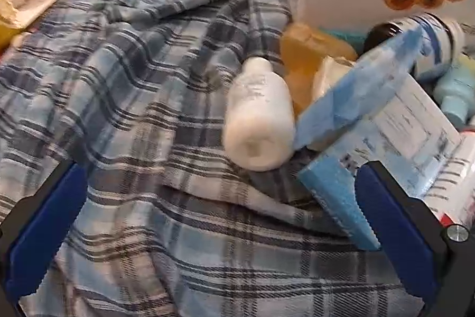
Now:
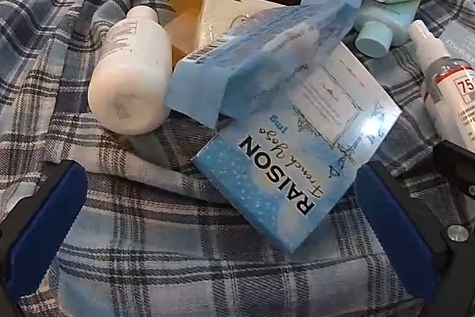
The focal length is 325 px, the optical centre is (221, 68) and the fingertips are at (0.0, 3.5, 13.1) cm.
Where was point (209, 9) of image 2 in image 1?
[328, 72]
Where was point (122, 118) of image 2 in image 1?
[251, 156]
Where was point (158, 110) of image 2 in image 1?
[284, 152]
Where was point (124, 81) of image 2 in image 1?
[260, 126]
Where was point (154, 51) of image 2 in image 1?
[282, 102]
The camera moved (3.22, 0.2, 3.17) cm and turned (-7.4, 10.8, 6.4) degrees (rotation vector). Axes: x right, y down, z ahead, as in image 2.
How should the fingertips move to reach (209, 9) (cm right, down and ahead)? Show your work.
Match in image 1: (328, 72)
Lens distortion: too large to triangulate
Estimated depth ≈ 16.5 cm
Right of the camera = (x − centre x) × depth / focal length = (209 − 221) × 16.5 / 325 = -0.6 cm
Down from the camera = (y − centre y) × depth / focal length = (9 − 68) × 16.5 / 325 = -3.0 cm
Offset = (right, down, depth) − fingertips = (-0.6, -3.0, 16.5) − (0.0, 3.5, 13.1) = (-0.6, -6.5, 3.4) cm
Between the fingers? no
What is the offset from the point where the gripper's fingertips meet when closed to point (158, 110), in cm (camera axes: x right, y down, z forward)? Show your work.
Match in image 1: (284, 152)
Lens distortion: small
Without the rotation = (284, 152) rotated by (7.4, -10.8, -6.4) degrees = (228, 103)
Parallax in x = 228 − 158 = 70 px
Pixels from centre = 228 − 221 = 7 px
Depth = (focal length × move right − pixels from centre × move ahead) / parallax = (325 × 3.22 − 7 × 3.17) / 70 = (1046.5 − 22.19) / 70 = 1024.31 / 70 = 14.6 cm
Right of the camera = (x − centre x) × depth / focal length = (158 − 221) × 14.6 / 325 = -2.8 cm
Down from the camera = (y − centre y) × depth / focal length = (110 − 68) × 14.6 / 325 = 1.9 cm
Offset = (right, down, depth) − fingertips = (-2.8, 1.9, 14.6) − (0.0, 3.5, 13.1) = (-2.8, -1.6, 1.5) cm
Between the fingers? no
